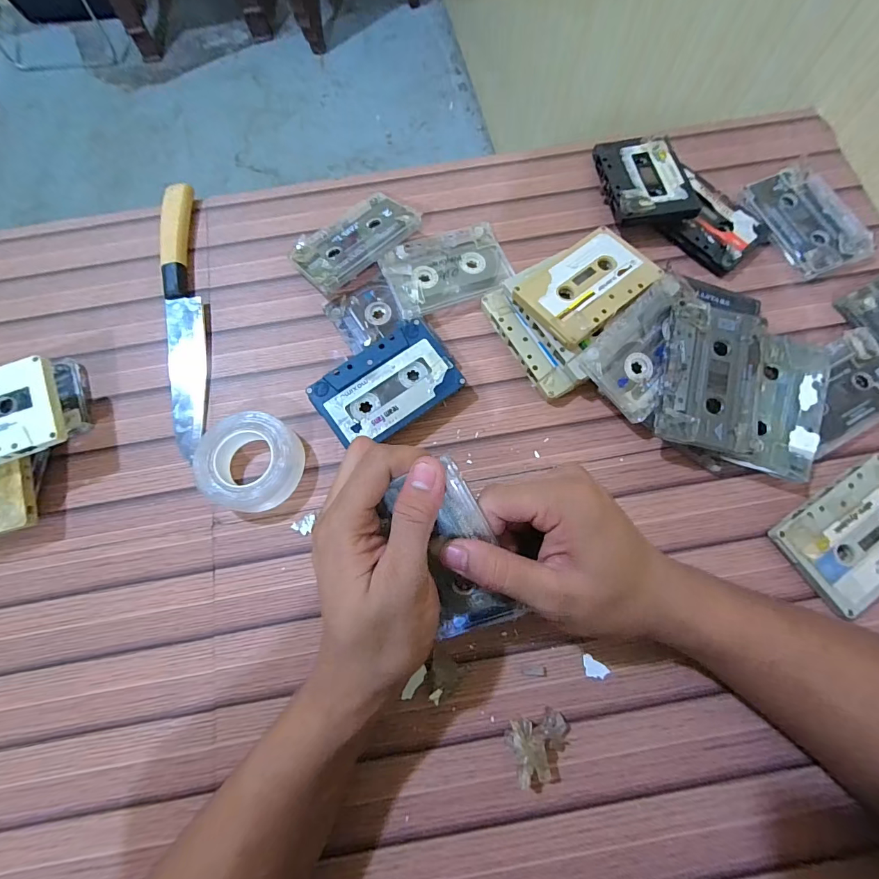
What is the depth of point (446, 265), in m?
0.32
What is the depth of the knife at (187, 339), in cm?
33.0
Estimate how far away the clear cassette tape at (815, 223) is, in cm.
33.9
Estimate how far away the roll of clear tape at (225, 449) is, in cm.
29.0
